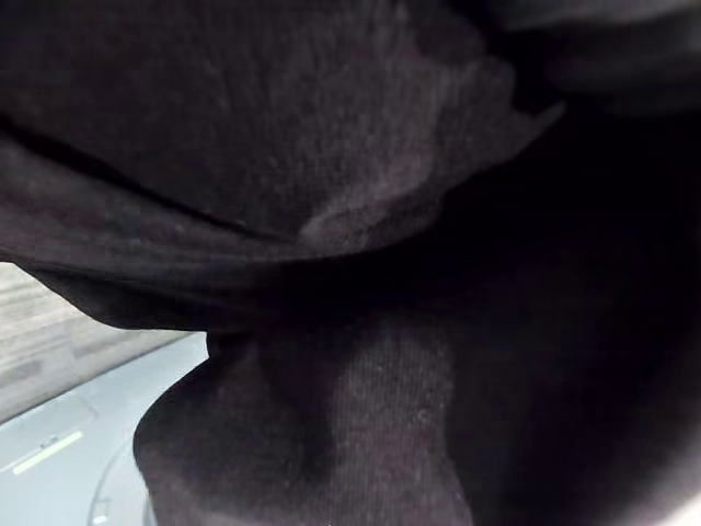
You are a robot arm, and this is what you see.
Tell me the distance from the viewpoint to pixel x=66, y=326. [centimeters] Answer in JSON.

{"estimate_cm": 64.2}

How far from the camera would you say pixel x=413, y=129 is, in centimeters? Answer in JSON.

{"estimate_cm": 4.6}

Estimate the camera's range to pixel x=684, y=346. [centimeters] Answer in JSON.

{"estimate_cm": 4.7}

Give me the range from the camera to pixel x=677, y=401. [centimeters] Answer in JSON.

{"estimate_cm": 4.1}

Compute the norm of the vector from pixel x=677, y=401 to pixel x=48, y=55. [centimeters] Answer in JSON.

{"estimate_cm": 8.5}

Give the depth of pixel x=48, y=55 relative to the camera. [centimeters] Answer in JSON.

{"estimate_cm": 3.6}

